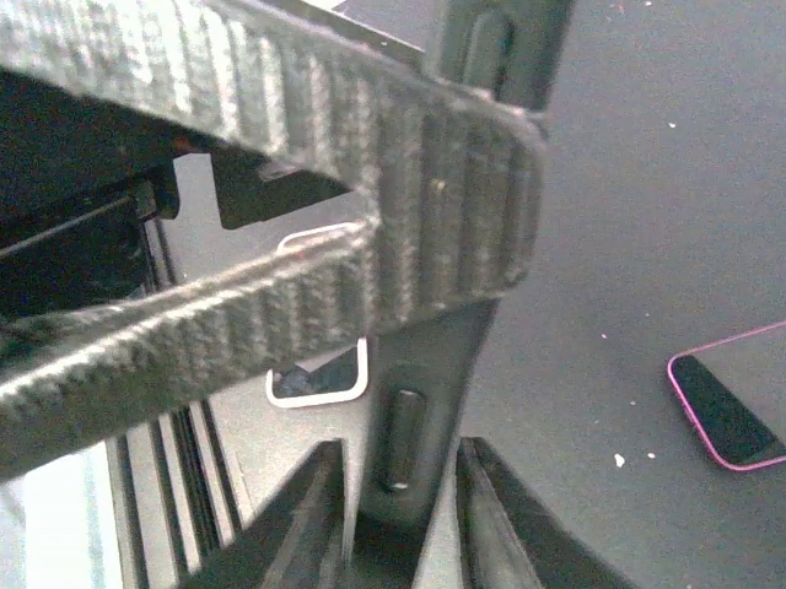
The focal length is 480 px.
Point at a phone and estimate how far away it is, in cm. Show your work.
Position in the image: (730, 381)
Opposite edges: (724, 340), (763, 467)
Apparent size = sqrt((763 - 724)^2 + (467 - 340)^2) = 133 px
Actual size ≈ 7.2 cm
Distance = focal length * actual size / apparent size = 480 * 7.2 / 133 = 26.0 cm
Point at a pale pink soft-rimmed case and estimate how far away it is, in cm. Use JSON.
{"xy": [678, 389], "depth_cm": 28.7}
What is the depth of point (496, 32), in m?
0.04
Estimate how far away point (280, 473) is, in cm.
33.3
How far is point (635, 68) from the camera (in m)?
0.42
